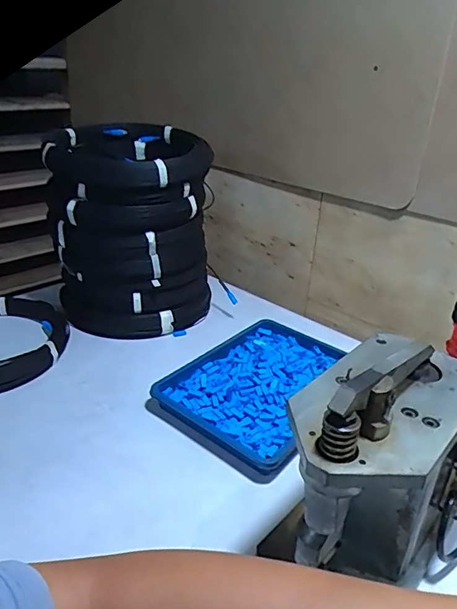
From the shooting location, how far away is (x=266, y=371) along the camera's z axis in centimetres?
83.4

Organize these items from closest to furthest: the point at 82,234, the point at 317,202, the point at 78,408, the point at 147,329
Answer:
the point at 78,408 < the point at 82,234 < the point at 147,329 < the point at 317,202

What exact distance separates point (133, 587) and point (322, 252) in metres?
0.904

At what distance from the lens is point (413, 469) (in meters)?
0.388

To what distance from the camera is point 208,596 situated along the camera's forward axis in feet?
0.905

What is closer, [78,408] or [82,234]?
[78,408]

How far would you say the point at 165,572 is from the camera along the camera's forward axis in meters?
0.297

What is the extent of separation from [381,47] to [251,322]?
0.539 metres

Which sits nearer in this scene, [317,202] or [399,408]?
[399,408]

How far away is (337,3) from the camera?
2.950 ft

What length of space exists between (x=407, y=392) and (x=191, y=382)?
1.290 feet

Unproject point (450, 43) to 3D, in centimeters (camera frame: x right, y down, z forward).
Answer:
(36.3, -42.8, 79.8)

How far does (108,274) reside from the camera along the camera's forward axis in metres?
0.879

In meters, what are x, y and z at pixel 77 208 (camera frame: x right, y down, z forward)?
(-0.255, -0.162, 0.824)

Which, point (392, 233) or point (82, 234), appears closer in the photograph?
point (82, 234)

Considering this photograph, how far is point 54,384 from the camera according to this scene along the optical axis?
0.795 metres

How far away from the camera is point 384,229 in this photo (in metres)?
0.967

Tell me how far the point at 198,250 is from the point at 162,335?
178 mm

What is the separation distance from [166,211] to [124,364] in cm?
28.1

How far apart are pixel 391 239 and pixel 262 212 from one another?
332 millimetres

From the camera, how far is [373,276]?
103.6cm

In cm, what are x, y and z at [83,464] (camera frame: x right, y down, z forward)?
(-19.5, 21.5, 65.5)

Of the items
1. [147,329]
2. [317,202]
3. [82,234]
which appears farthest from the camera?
[317,202]
